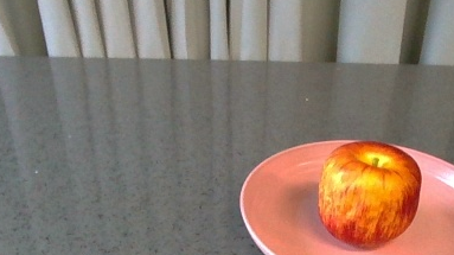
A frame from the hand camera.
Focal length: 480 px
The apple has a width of 6.7 cm.
